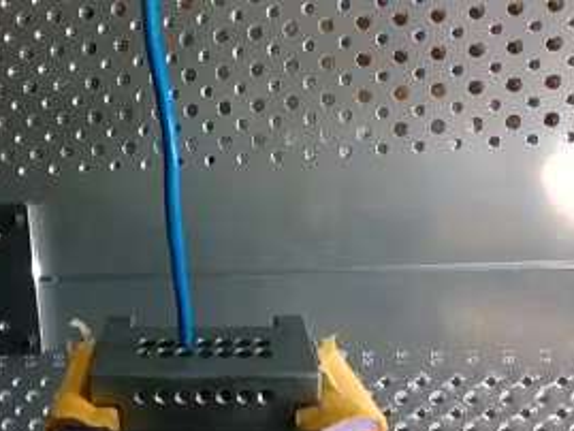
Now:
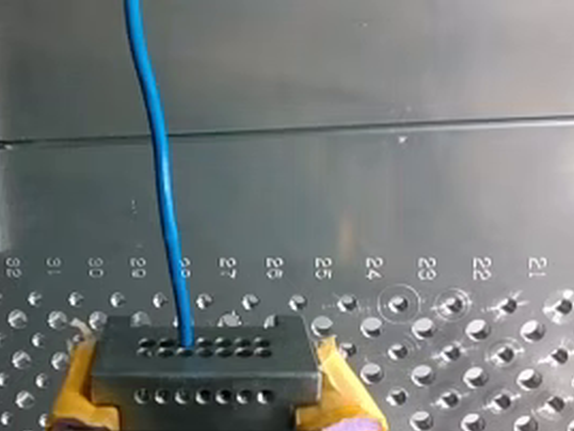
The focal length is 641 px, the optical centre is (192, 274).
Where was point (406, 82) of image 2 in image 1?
[316, 244]
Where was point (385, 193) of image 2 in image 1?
[306, 311]
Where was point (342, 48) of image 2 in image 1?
[275, 223]
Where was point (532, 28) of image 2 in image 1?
[389, 214]
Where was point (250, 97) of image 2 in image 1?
[219, 251]
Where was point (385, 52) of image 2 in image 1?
[302, 226]
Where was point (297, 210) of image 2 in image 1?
[251, 322]
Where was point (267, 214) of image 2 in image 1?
[232, 325]
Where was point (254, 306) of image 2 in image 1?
hidden
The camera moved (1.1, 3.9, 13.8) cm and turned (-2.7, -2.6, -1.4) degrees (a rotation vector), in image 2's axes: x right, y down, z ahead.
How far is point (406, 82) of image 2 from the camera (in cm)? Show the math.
In image 1: (316, 244)
Lens distortion: small
Without the rotation = (316, 244) rotated by (2.7, 2.6, 1.4) degrees = (348, 217)
Shift in y = 217 - 82 = 135 px
Pixels from centre = 217 - 274 = -57 px
Depth = (focal length * move down - pixels from centre * move ahead) / shift = (641 * 3.9 - (-57) * 13.8) / 135 = (2499.9 - (-786.6)) / 135 = 3286.5 / 135 = 24.3 cm
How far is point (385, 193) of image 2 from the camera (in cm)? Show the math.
In image 1: (306, 311)
Lens distortion: small
Without the rotation = (306, 311) rotated by (2.7, 2.6, 1.4) degrees = (335, 284)
Shift in y = 284 - 193 = 91 px
Pixels from centre = 284 - 274 = 10 px
Depth = (focal length * move down - pixels from centre * move ahead) / shift = (641 * 3.9 - 10 * 13.8) / 91 = (2499.9 - 138) / 91 = 2361.9 / 91 = 26.0 cm
